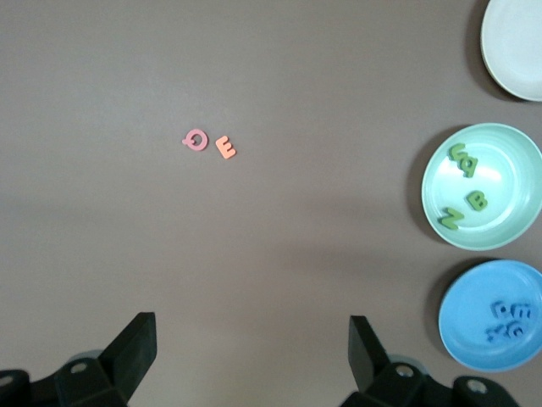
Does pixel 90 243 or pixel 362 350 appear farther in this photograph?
pixel 90 243

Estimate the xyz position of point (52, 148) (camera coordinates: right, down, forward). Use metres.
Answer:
(-0.349, -0.092, 0.514)

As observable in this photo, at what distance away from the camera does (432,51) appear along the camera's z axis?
503 millimetres

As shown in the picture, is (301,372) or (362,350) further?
(301,372)

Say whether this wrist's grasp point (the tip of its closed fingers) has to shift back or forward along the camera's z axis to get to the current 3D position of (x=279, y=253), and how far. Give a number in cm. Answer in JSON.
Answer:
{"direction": "forward", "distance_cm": 38.2}

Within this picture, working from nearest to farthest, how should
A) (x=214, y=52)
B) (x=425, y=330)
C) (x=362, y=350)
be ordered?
(x=362, y=350), (x=214, y=52), (x=425, y=330)

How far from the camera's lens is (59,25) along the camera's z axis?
0.486 meters

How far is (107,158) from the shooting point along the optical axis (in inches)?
20.38

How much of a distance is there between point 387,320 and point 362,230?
0.551ft

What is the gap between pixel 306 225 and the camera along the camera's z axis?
0.541m

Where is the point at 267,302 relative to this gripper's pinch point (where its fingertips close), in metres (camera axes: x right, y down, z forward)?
(-0.001, 0.100, 0.395)

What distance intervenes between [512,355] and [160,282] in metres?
0.615

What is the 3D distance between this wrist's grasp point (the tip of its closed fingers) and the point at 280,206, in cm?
37.7

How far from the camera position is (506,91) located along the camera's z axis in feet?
1.688

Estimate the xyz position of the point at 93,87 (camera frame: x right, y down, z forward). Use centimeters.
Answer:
(-27.7, -18.4, 50.1)

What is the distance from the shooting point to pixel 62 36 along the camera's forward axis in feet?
1.602

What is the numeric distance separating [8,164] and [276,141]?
42.6 cm

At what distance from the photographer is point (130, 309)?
556mm

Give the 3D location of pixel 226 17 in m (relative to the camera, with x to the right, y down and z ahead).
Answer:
(-0.071, -0.284, 0.489)

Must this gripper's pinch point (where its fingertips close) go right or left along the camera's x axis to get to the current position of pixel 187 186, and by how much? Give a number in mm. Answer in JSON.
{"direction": "left", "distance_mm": 128}

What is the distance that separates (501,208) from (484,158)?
8.7cm

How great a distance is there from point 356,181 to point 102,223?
419mm

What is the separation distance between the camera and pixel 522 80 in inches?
19.90

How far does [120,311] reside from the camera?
55.6 centimetres

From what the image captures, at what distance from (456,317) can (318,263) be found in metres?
0.253

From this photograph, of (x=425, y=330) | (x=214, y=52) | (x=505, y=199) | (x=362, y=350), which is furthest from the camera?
(x=425, y=330)
